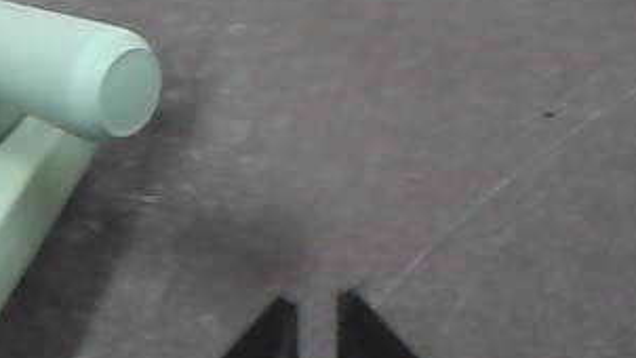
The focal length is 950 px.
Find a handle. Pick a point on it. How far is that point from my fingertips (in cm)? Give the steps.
Where the fingertips would meet: at (321, 328), depth ≈ 12.3 cm
Handle: at (78, 72), depth ≈ 24.3 cm
Forward = object depth - fingertip depth = 24.3 - 12.3 = 12.0 cm
Right of the fingertips ≈ -6.1 cm
Down from the fingertips ≈ -3.7 cm
Total distance = √(forward² + right² + down²) = √(12.0² + (-6.1)² + (-3.7)²) = 14.0 cm
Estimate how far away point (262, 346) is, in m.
0.10
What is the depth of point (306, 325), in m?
0.33
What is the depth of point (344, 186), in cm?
40.9
